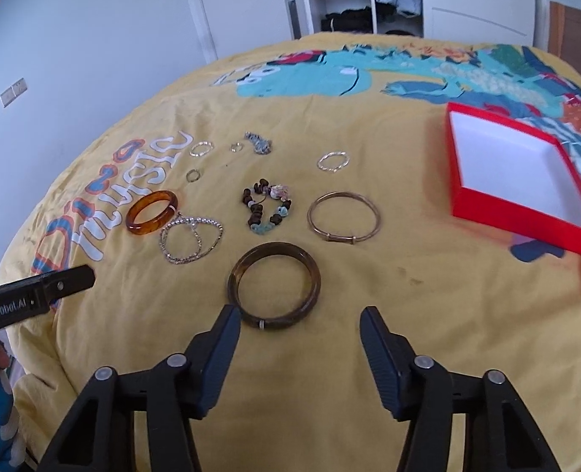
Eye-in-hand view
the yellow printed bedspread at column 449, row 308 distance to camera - 16.2 cm
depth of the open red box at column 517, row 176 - 22.9 cm
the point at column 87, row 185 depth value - 40.8 cm
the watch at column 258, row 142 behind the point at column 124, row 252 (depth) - 10.0 cm
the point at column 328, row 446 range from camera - 12.0 cm
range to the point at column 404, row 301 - 17.5 cm
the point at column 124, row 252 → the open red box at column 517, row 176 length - 49.1 cm
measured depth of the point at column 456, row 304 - 16.2 cm
